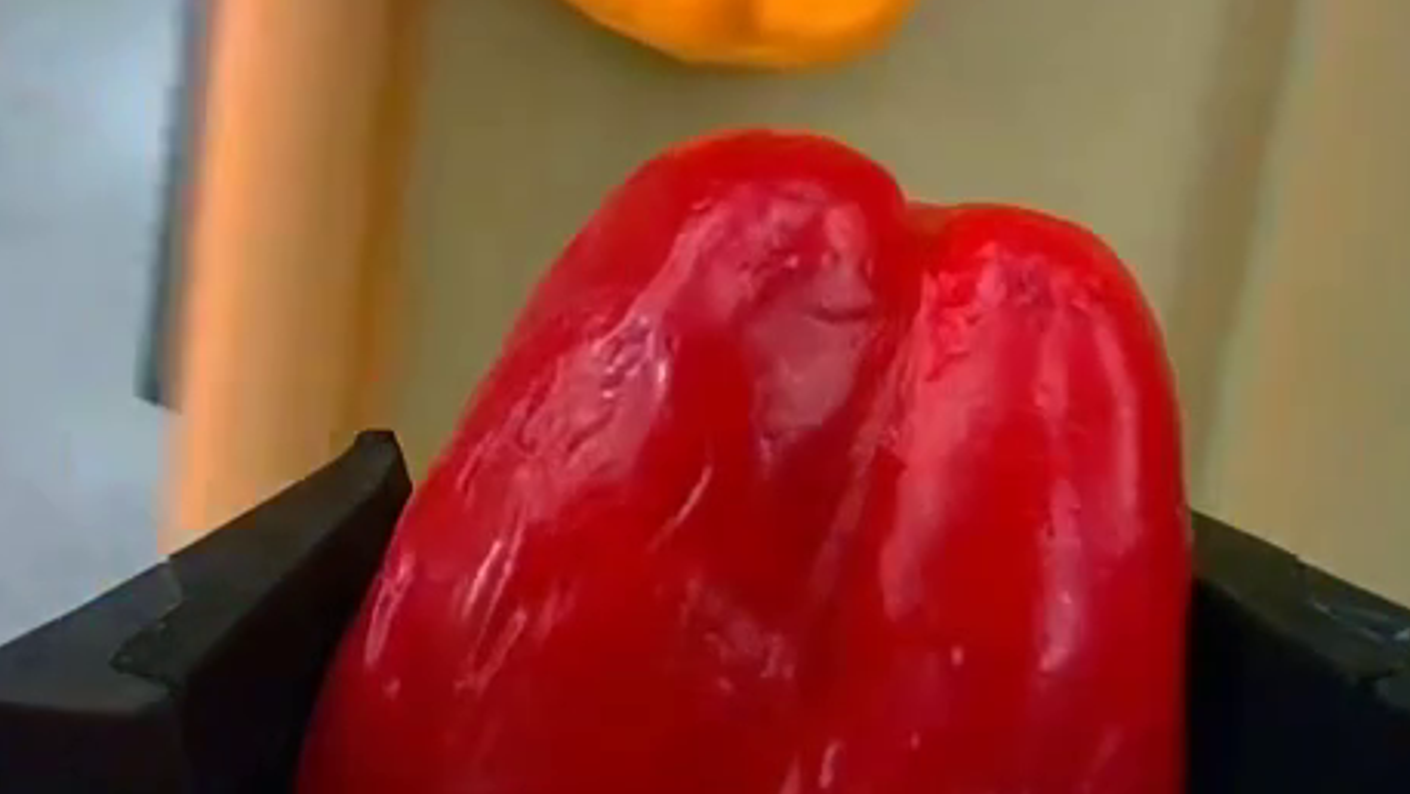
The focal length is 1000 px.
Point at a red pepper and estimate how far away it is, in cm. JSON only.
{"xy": [774, 617], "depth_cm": 6.9}
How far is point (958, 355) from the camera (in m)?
0.072
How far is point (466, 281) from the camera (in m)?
0.208
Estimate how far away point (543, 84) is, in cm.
20.2
